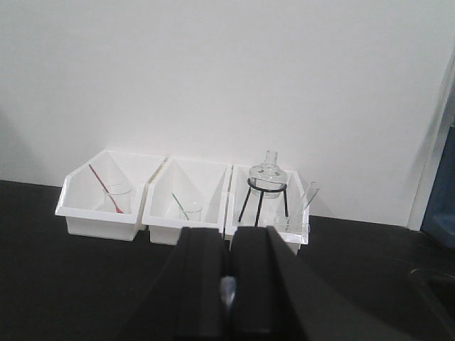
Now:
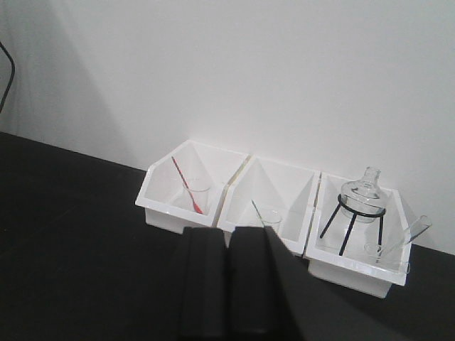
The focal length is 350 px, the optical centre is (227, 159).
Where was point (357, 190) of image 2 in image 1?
[262, 171]
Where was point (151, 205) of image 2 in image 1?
[72, 213]
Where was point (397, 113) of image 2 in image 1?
[287, 105]
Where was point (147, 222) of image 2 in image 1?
[70, 232]
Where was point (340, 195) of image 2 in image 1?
[249, 179]
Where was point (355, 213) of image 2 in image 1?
[262, 191]
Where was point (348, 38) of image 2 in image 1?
[239, 44]
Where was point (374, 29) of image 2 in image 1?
[258, 35]
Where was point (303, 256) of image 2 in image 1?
[224, 234]
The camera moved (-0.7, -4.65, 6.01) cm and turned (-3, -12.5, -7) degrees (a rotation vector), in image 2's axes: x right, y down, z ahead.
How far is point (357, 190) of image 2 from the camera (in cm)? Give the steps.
Match in image 1: (262, 171)
Lens distortion: small
Corrected for the turn = (262, 171) rotated by (3, 12.5, 7) degrees = (341, 162)
Disparity in y = 162 - 190 = -28 px
Pixels from centre = 162 - 159 = 3 px
Depth = (focal length * move down - pixels from centre * move ahead) / disparity = (350 * (-4.65) - 3 * 6.01) / (-28) = (-1627.5 - 18.03) / (-28) = -1645.53 / (-28) = 58.8 cm
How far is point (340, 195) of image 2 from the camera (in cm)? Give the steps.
Match in image 1: (249, 179)
Lens distortion: small
Corrected for the turn = (249, 179) rotated by (3, 12.5, 7) degrees = (326, 168)
Disparity in y = 168 - 195 = -27 px
Pixels from centre = 168 - 159 = 9 px
Depth = (focal length * move down - pixels from centre * move ahead) / disparity = (350 * (-4.65) - 9 * 6.01) / (-27) = (-1627.5 - 54.09) / (-27) = -1681.59 / (-27) = 62.3 cm
